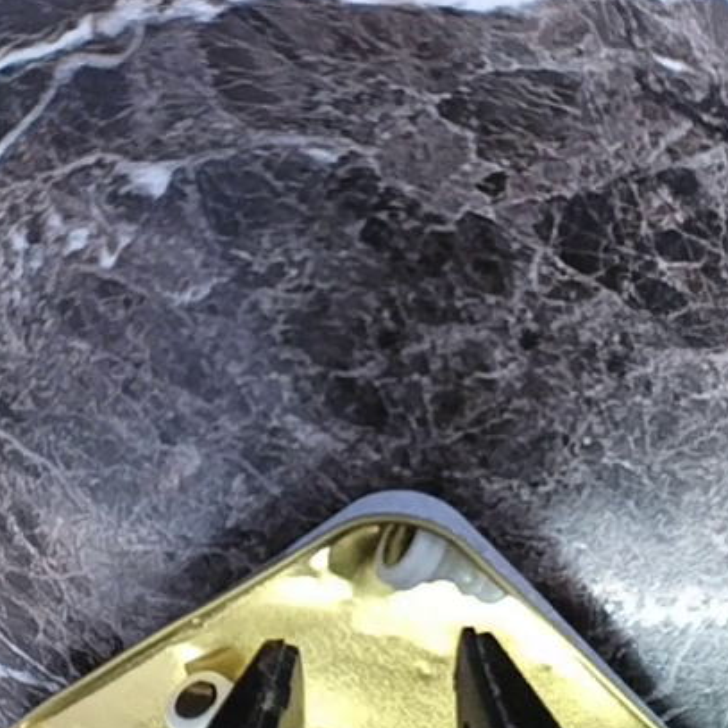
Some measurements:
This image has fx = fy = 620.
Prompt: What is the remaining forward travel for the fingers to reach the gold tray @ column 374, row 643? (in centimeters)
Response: 1.6 cm

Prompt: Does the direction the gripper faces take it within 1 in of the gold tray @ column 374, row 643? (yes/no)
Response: Yes

